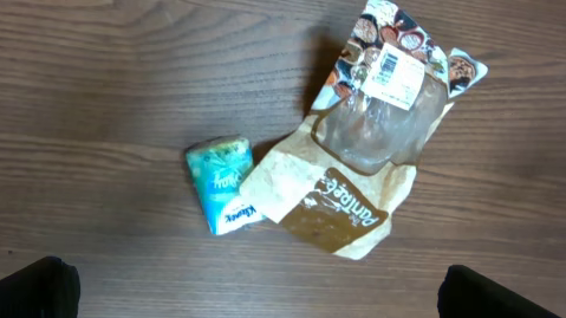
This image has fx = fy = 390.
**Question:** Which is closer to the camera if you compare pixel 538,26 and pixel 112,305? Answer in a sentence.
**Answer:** It looks like pixel 112,305 is nearer.

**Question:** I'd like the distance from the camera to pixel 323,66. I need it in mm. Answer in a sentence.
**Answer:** I'd estimate 348 millimeters.

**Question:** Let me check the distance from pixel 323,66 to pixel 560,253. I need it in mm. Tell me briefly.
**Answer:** Close to 340 millimeters.

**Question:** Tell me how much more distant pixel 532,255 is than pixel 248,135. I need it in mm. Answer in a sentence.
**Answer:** That's about 94 millimeters.

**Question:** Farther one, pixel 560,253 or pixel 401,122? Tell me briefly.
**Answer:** Farther: pixel 560,253

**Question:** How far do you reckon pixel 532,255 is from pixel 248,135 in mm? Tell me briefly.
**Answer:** 337 millimeters or so.

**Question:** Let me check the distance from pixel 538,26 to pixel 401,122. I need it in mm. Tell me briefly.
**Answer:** approx 205 millimeters

